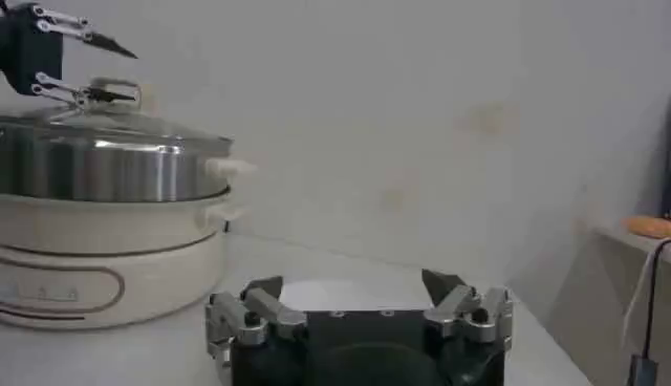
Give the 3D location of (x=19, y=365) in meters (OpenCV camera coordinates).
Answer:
(-0.296, 0.156, 0.316)

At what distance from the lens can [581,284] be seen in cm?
67.8

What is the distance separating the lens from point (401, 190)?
718 millimetres

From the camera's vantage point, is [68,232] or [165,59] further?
[165,59]

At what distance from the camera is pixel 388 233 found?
29.03 inches

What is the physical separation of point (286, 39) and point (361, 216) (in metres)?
0.400

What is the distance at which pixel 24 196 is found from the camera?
13.01 inches

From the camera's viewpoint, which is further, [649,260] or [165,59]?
[165,59]

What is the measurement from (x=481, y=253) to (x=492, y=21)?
45.0cm

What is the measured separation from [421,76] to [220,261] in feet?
1.655

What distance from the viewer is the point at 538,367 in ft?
1.400

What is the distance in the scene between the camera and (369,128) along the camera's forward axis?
707 millimetres

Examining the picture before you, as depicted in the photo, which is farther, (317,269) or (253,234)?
(253,234)

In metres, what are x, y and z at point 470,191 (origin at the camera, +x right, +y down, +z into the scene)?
(0.269, -0.013, 0.692)

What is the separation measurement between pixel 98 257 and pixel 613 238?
31.36 inches

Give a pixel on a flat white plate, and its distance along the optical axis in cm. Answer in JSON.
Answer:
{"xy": [346, 295], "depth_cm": 51.8}

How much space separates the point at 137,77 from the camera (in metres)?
0.767

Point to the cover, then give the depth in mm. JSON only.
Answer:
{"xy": [105, 131], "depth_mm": 343}

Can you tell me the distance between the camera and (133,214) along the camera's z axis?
0.369 meters
